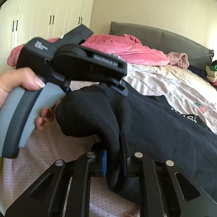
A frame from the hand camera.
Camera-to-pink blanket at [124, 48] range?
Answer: 68.5 cm
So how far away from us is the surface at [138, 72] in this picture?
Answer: 39.4 cm
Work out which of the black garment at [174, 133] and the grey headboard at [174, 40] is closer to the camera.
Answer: the black garment
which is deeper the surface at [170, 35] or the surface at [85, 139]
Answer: the surface at [170, 35]
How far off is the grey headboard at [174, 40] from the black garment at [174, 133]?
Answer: 195.8 cm
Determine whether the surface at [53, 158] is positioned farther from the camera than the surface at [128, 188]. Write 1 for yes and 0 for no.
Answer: 1
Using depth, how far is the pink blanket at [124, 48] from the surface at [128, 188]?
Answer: 81.7 cm
